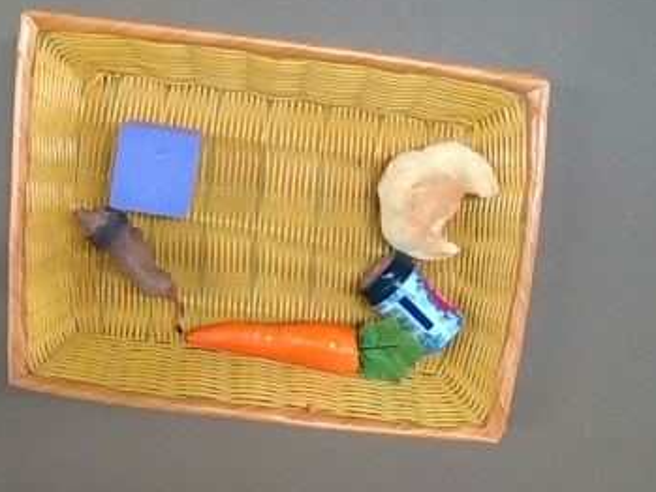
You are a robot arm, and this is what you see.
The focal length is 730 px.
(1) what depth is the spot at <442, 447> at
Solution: Estimated at 635 mm.
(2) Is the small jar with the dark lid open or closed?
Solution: The jar is closed.
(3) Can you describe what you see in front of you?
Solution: I see a yellow woven basket on a grey surface, holding a blue-purple block, a brown toy animal, an orange carrot with green leaves, a small dark-lidded jar and a pale crescent-shaped item that looks like bread.
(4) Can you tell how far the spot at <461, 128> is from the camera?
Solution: 601 mm or so.
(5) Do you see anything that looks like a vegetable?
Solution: Yes, there is a carrot.
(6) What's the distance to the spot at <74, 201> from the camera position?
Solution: I'd say 570 mm.
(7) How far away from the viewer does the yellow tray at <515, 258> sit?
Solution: Estimated at 571 mm.
